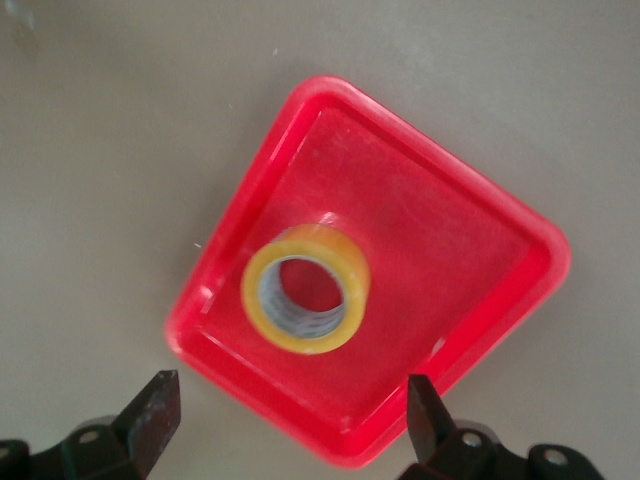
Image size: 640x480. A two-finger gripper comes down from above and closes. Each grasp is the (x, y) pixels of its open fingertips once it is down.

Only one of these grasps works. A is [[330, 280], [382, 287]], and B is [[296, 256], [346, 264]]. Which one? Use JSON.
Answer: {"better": "A", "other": "too_narrow"}

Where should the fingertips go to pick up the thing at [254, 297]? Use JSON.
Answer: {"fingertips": [[249, 249], [285, 272]]}

